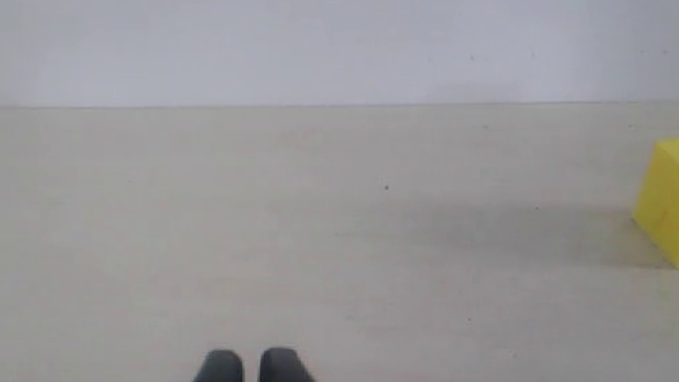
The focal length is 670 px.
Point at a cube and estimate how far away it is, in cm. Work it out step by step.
Location: (667, 199)
Edges: (662, 139), (662, 254)
Apparent size = 254 − 139 = 115 px
Real size ≈ 7.4 cm
Depth = focal length × real size ÷ apparent size = 670 × 7.4 ÷ 115 = 43.1 cm
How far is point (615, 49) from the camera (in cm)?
61.0
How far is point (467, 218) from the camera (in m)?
0.487
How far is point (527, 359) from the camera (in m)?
0.363
